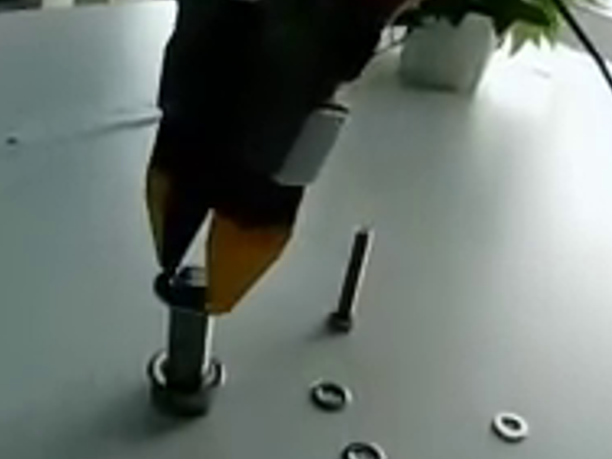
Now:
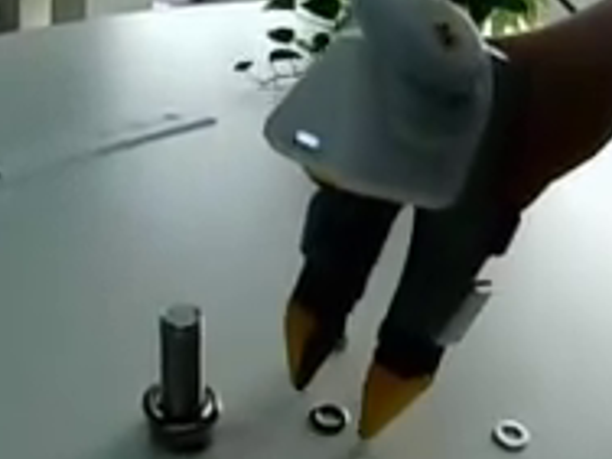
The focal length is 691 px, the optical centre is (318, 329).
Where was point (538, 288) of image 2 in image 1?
[542, 289]
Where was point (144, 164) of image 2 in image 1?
hidden
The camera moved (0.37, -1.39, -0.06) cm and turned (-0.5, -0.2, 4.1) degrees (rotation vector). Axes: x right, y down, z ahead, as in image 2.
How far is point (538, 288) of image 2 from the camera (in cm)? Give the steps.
Match in image 1: (542, 289)
Lens distortion: too large to triangulate
Estimated depth ≈ 48.1 cm
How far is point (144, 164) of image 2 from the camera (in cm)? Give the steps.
Match in image 1: hidden, so can't triangulate
Estimated depth ≈ 58.5 cm
